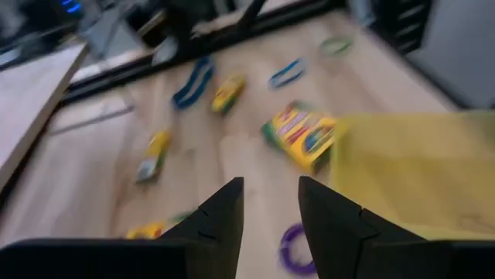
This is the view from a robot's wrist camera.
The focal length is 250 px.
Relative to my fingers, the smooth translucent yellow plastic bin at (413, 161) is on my right.
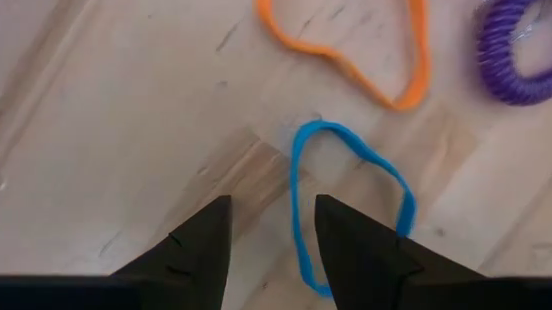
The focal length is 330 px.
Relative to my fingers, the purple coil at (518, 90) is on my right.
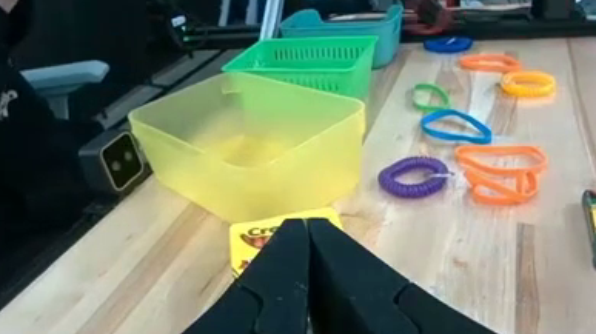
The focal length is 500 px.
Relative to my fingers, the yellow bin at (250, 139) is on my left.
